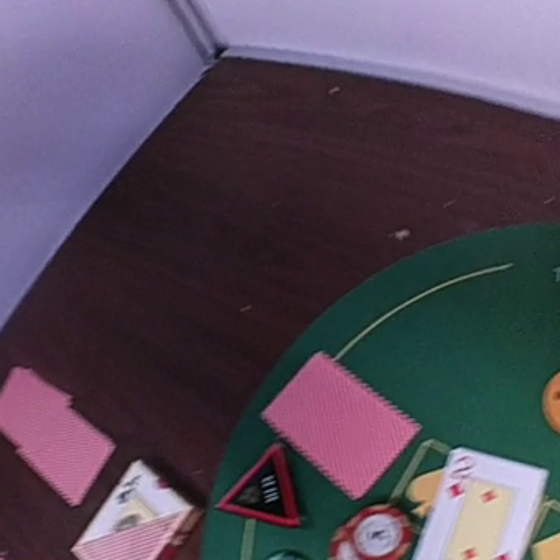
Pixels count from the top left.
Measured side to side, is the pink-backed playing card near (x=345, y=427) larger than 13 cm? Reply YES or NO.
NO
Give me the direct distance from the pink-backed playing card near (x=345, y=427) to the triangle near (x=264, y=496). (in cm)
My estimate is 7.3 cm.
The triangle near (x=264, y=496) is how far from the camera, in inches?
14.7 in, roughly.
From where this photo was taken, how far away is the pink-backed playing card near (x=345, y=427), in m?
The pink-backed playing card near (x=345, y=427) sits about 0.384 m away.
